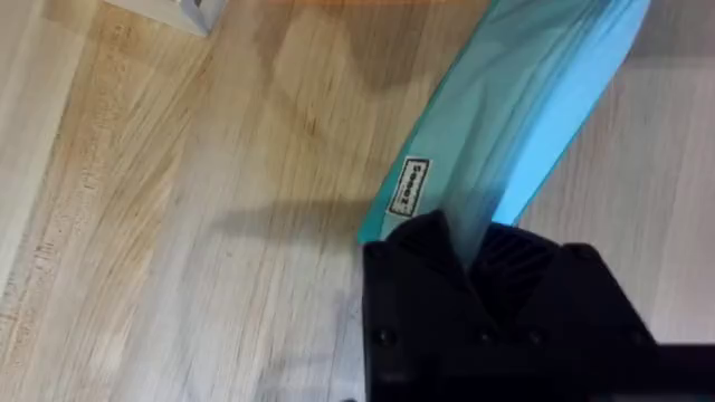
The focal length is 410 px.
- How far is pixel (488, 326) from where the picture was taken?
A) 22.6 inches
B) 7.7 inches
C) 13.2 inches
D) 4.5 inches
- D
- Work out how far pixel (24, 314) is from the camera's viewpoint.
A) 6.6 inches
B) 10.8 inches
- B
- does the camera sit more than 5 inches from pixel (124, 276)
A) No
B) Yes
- B
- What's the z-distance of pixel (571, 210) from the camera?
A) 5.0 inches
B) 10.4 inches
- B
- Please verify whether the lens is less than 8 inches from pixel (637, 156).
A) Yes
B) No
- B
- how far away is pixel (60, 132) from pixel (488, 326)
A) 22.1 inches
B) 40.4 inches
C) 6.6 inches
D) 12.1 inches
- D
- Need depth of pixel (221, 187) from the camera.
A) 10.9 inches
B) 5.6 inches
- A
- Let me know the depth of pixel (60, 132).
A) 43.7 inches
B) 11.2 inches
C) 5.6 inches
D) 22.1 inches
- B
